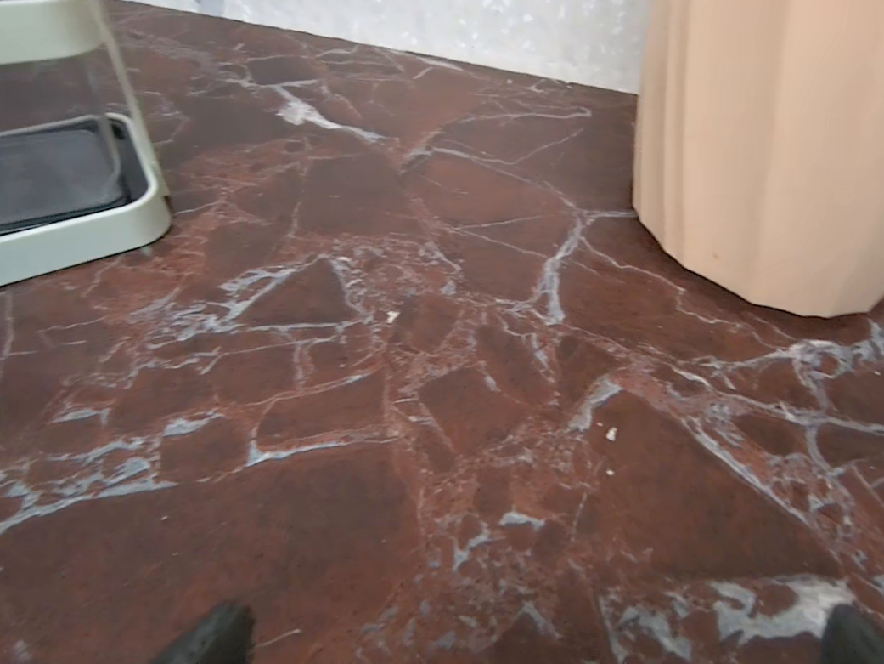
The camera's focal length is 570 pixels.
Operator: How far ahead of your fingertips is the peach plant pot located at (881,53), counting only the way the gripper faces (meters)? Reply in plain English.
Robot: About 0.135 meters along the axis.
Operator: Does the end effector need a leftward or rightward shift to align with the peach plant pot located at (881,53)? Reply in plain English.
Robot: It's right for the peach plant pot located at (881,53).
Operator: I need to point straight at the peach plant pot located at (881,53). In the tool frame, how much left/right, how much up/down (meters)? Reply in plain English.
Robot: To center the peach plant pot located at (881,53) on the tool axis, the gripper moves 0.111 meters to the right and 0.072 meters up.
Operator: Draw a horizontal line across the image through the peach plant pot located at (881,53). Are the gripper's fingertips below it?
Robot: Yes.
